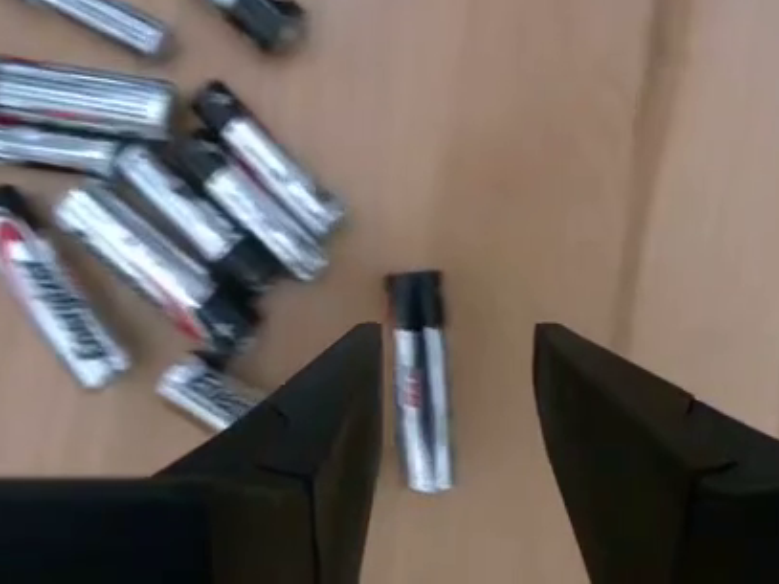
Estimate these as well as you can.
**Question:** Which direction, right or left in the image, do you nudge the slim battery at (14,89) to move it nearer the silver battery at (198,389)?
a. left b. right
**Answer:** b

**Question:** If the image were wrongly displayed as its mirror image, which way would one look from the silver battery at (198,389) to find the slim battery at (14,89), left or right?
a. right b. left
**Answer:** a

